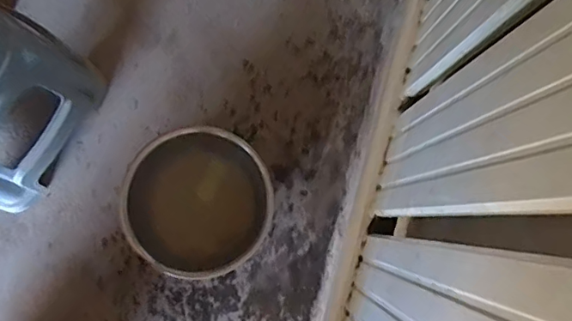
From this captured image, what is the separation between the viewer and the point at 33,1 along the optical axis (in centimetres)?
107.1

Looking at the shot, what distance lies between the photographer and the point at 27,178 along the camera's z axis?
0.967m

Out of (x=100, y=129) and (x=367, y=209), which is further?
(x=100, y=129)

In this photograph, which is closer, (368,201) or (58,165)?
(368,201)

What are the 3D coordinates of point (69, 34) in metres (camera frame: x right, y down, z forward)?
(-0.482, -0.279, 1.118)

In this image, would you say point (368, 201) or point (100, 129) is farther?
point (100, 129)

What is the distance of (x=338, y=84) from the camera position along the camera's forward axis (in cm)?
110.0

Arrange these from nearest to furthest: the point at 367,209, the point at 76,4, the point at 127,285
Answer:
1. the point at 367,209
2. the point at 127,285
3. the point at 76,4

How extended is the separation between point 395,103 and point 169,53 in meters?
0.666

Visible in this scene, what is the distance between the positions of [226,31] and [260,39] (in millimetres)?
77

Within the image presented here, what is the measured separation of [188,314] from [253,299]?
0.134 m

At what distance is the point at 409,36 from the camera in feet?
1.875

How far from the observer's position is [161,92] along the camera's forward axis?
1075mm

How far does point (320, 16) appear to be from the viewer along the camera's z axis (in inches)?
44.01

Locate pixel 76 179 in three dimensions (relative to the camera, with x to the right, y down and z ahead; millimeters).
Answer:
(-433, 40, 1039)

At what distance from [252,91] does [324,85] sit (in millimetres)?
158

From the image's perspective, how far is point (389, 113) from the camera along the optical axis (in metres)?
0.563

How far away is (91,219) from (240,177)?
0.316 metres

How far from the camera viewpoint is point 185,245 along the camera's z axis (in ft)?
3.443

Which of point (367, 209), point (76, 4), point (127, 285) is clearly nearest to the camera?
point (367, 209)

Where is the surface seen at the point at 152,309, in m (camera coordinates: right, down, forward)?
(-0.268, 0.299, 1.011)

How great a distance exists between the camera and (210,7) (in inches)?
43.59

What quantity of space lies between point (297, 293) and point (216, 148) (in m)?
0.340
